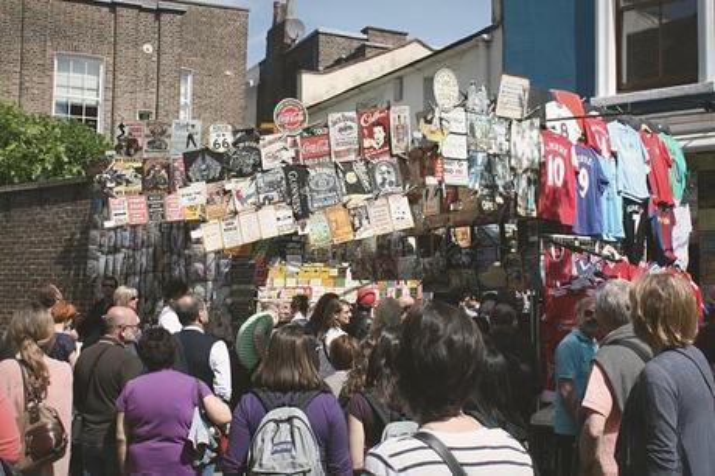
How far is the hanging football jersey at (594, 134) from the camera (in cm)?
871.1
